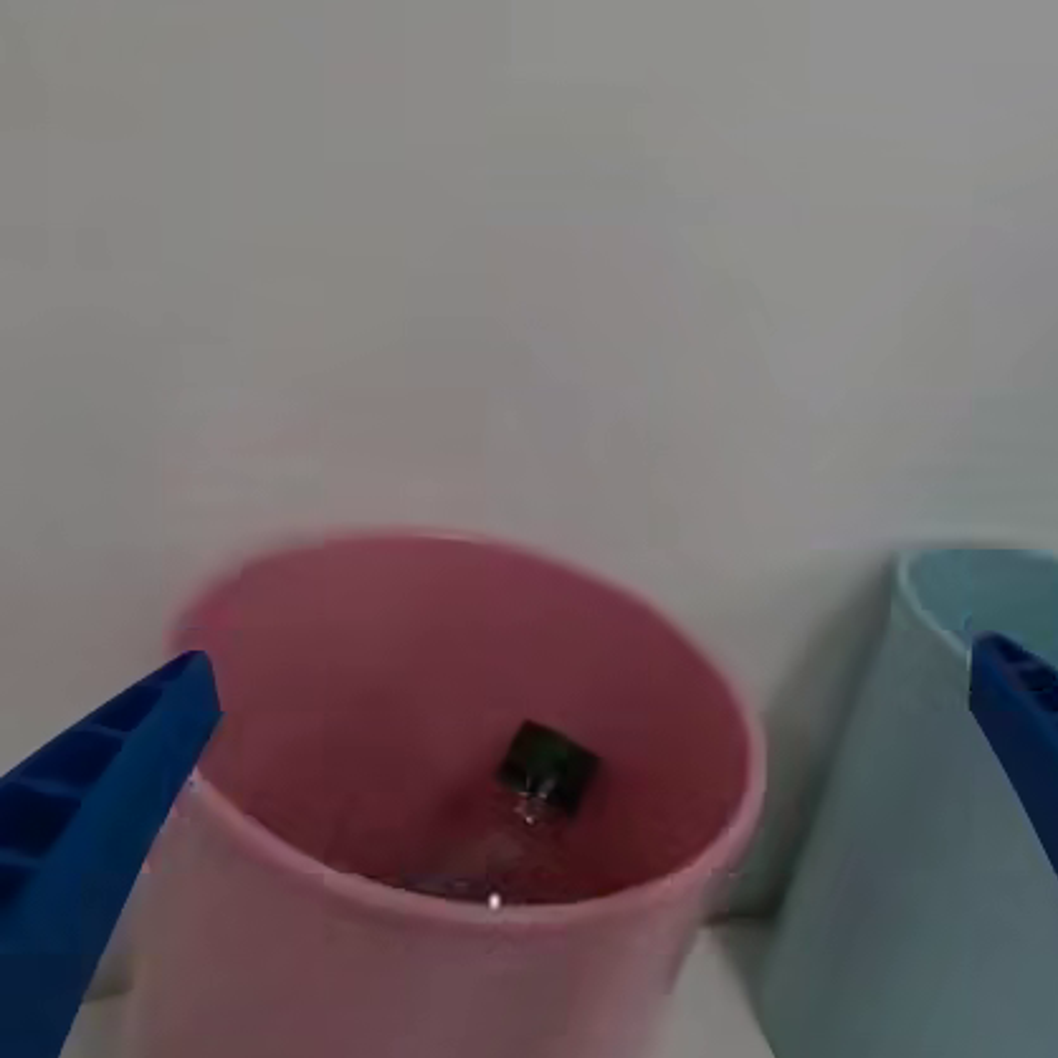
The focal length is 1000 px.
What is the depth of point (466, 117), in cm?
32.6
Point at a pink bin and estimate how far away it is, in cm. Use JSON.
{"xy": [272, 1013], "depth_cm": 21.5}
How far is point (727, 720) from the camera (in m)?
0.292
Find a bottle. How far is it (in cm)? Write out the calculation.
Pixel: (517, 833)
Opposite edges: (471, 799), (575, 879)
Apparent size = sqrt((575 - 471)^2 + (879 - 799)^2) = 131 px
Real size ≈ 4.9 cm
Depth = focal length * real size / apparent size = 1000 * 4.9 / 131 = 37.4 cm
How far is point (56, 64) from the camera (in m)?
0.284
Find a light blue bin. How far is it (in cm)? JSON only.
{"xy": [922, 970], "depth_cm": 37.7}
